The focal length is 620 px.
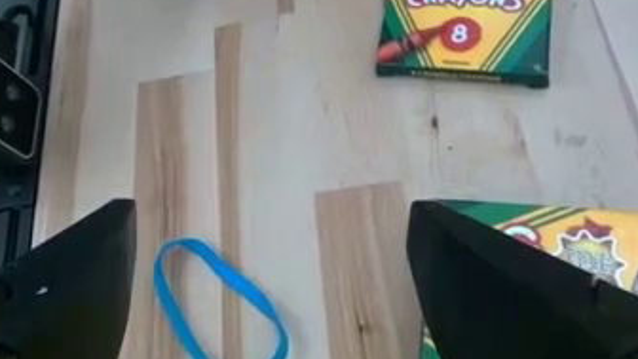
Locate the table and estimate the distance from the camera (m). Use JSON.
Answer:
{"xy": [175, 135], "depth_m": 0.300}

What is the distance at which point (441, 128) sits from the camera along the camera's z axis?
281 millimetres

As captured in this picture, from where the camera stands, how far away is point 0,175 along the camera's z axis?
12.00 inches

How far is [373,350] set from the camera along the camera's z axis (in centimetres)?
25.2

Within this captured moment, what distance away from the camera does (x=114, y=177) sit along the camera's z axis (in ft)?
0.97

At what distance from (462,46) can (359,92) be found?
0.05 metres

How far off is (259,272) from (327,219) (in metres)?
0.04

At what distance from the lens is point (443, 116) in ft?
0.93

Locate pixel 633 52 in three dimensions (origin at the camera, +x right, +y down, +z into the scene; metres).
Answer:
(0.131, -0.055, 0.280)

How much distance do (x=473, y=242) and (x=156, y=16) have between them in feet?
0.92

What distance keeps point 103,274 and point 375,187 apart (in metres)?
0.20

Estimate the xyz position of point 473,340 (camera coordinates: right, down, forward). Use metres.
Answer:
(0.020, 0.022, 0.091)

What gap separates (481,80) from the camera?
0.28 meters

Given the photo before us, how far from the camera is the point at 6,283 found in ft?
0.22

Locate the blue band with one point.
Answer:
[219, 316]

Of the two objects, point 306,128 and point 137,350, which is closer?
point 137,350

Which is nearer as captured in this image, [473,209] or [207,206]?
[473,209]

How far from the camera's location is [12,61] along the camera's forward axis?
30.9 cm
